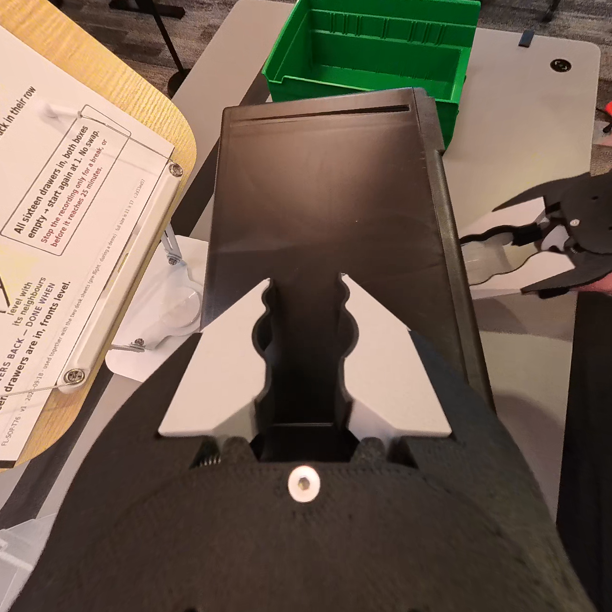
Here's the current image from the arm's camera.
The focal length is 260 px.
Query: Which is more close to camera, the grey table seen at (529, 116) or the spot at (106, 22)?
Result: The closer one is the grey table seen at (529, 116).
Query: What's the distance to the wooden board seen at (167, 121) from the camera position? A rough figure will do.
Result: 25 centimeters or so.
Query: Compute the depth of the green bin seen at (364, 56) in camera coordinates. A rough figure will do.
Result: I'd estimate 48 centimeters.
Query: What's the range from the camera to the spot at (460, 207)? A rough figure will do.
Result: The camera is 40 centimeters from the spot at (460, 207).
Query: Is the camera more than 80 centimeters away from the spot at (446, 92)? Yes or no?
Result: No.
